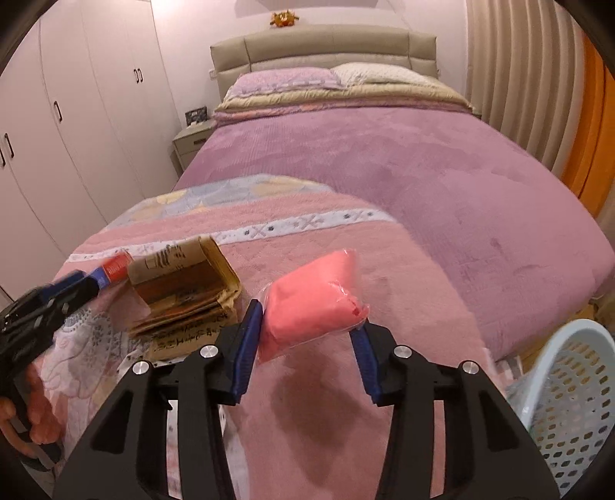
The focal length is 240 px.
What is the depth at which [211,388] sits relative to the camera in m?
0.063

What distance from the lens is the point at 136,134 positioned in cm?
118.7

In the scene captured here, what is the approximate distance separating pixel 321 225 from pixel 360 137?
0.773m

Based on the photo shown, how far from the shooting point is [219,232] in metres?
0.216

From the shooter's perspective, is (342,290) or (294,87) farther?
(294,87)

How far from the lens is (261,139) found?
0.921 m

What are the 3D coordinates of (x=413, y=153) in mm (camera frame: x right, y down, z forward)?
(365, -333, 708)

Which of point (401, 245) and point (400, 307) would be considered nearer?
point (400, 307)

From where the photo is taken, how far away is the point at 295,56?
136.4cm

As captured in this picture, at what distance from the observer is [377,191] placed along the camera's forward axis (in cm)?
56.5

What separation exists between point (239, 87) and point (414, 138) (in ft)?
3.568

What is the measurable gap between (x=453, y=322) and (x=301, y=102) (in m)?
1.358

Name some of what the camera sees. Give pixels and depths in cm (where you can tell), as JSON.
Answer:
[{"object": "crumpled brown paper bag", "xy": [185, 292], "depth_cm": 15.2}, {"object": "pale blue perforated basket", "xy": [569, 404]}, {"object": "pink wrapped packet", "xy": [313, 304], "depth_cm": 9.7}, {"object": "purple bedspread", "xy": [384, 165], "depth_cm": 65.2}]

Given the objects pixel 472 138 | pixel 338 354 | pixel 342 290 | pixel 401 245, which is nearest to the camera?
pixel 342 290

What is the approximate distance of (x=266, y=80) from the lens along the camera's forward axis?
1.166 metres

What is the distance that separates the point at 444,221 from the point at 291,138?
0.682 meters

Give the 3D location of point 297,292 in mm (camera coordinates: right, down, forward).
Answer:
(-4, 19, 107)

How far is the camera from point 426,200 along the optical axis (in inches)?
20.62
